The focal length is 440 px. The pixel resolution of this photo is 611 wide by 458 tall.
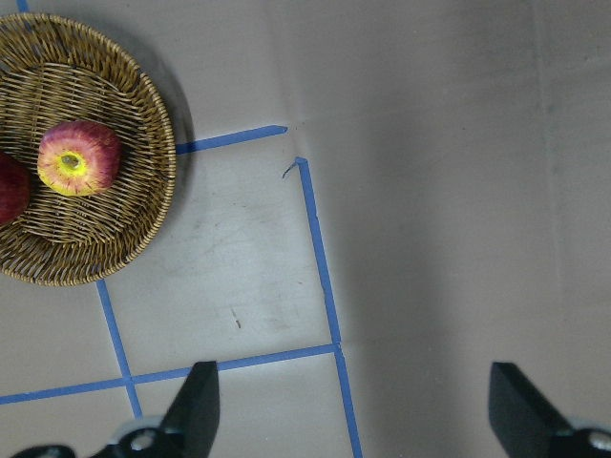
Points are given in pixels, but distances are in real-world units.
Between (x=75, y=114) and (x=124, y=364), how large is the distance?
0.266 m

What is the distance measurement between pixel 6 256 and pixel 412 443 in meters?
0.467

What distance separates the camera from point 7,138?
1.444 feet

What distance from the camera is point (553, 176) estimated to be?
1.419ft

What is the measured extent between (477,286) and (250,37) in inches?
13.15

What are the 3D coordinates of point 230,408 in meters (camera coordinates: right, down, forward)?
(-0.087, 0.199, 0.486)

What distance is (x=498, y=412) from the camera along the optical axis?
138 millimetres

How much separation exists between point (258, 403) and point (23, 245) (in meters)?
0.294

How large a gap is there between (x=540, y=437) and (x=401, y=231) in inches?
13.39

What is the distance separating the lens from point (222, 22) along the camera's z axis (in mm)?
416

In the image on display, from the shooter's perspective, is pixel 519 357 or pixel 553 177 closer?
pixel 553 177

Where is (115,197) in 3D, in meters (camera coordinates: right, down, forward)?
(-0.196, -0.030, 0.444)

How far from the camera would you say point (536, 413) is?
0.372 feet

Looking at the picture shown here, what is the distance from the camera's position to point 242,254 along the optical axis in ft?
1.493

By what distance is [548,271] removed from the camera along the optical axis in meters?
0.449

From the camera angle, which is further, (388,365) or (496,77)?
(388,365)

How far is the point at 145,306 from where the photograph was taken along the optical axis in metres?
0.468

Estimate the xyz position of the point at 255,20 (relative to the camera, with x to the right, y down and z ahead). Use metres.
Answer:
(-0.051, -0.195, 0.415)

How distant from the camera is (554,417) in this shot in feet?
0.366

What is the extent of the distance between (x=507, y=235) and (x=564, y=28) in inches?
7.89

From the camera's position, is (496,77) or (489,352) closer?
(496,77)
